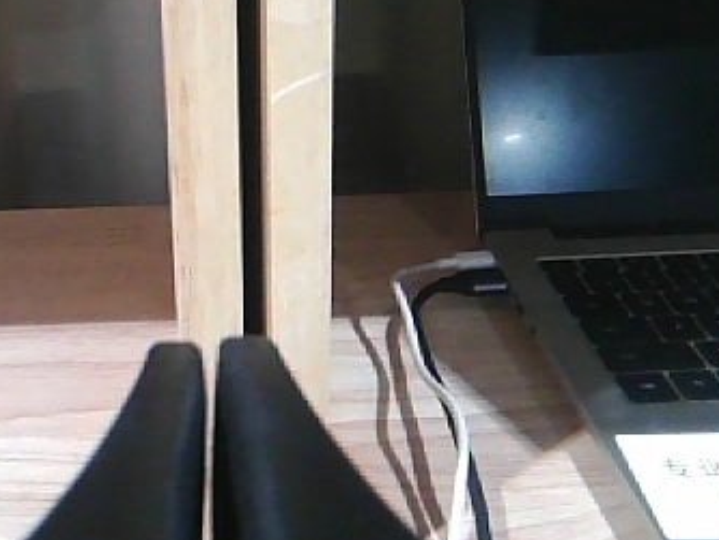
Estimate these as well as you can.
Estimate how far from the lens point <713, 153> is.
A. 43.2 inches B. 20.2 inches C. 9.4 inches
B.

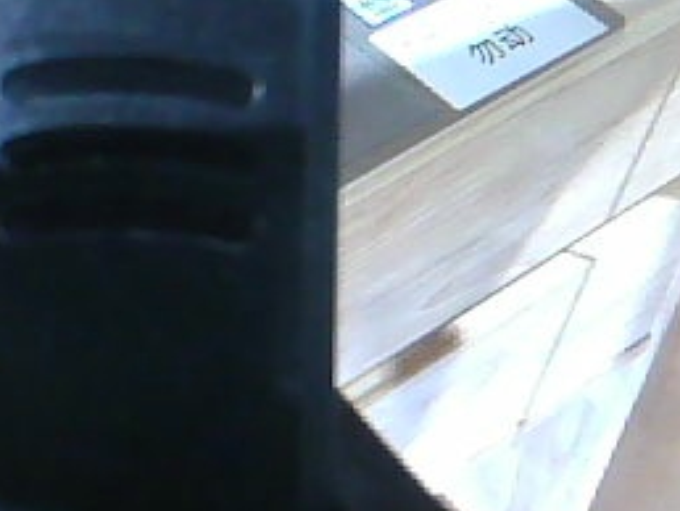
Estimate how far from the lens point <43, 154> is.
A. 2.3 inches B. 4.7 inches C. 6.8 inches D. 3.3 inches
D.

